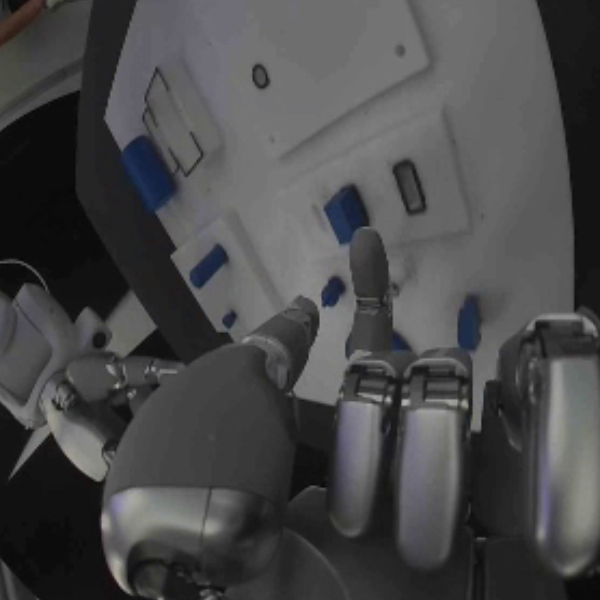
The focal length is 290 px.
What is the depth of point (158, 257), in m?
0.403
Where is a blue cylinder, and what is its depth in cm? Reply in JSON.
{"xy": [141, 158], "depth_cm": 22.7}
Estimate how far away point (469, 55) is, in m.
0.092
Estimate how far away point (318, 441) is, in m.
0.448
